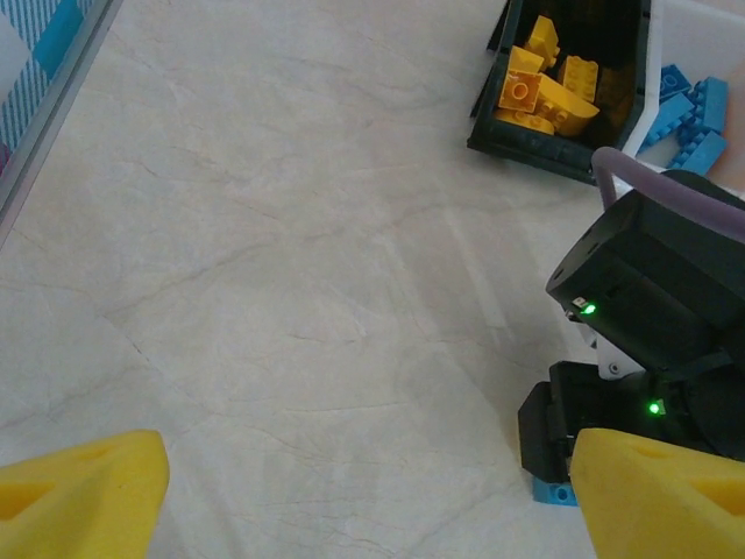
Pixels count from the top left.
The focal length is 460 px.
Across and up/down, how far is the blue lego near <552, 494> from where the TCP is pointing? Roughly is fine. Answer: To center the blue lego near <552, 494> on the tool axis, the gripper moves 124 mm right and 188 mm down.
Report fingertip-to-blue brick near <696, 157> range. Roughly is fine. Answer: The blue brick near <696, 157> sits 448 mm from the gripper's fingertips.
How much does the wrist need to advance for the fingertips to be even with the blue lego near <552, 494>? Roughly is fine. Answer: In the pointing direction, the distance still to close between the jaws and the blue lego near <552, 494> is 141 mm.
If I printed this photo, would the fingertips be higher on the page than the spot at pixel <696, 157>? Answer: No.
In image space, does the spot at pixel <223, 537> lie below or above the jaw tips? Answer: The spot at pixel <223, 537> appears below the jaw tips in the 2D image.
